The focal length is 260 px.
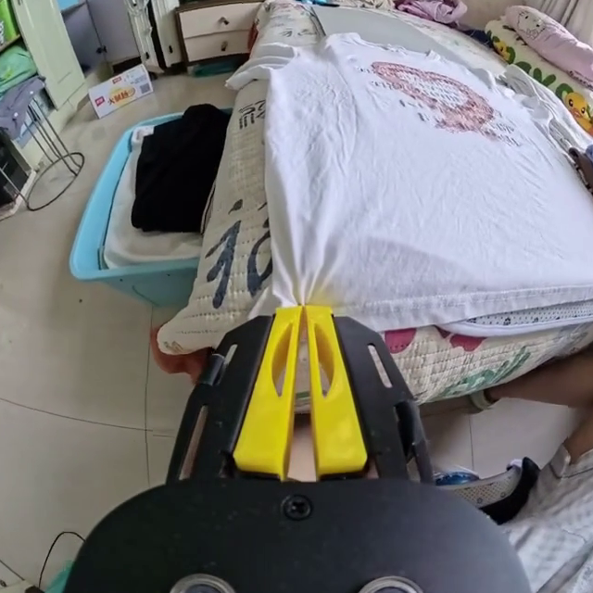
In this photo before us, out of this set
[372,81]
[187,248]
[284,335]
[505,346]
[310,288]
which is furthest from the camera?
[187,248]

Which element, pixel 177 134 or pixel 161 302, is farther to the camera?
pixel 161 302

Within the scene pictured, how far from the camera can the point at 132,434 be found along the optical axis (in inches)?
20.19

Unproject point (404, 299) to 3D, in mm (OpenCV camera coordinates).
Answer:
(70, 2, 160)

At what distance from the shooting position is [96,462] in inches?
18.61

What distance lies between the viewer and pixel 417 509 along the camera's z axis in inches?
1.62

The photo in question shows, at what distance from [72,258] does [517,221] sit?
0.687 metres

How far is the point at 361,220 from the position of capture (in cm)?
18.0

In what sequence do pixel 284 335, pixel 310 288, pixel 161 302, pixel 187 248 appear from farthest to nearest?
pixel 161 302 → pixel 187 248 → pixel 310 288 → pixel 284 335

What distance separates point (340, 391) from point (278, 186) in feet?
0.535

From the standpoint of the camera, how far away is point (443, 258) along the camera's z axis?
168mm

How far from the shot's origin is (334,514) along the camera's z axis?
0.139ft

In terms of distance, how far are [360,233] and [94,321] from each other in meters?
0.780

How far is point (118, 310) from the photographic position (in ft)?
2.074

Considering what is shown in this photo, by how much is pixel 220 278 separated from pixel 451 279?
165 millimetres

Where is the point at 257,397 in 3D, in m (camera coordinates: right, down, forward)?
(-0.012, 0.031, 0.077)

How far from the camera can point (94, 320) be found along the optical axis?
0.622 meters

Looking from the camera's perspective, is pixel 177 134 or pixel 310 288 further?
pixel 177 134

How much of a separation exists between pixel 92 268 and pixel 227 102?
103.7 centimetres

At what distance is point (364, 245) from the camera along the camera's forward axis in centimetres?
17.1

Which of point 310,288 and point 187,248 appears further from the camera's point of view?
point 187,248

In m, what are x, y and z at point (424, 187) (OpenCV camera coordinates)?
(0.111, -0.096, 0.199)

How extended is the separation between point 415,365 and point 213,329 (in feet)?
0.504
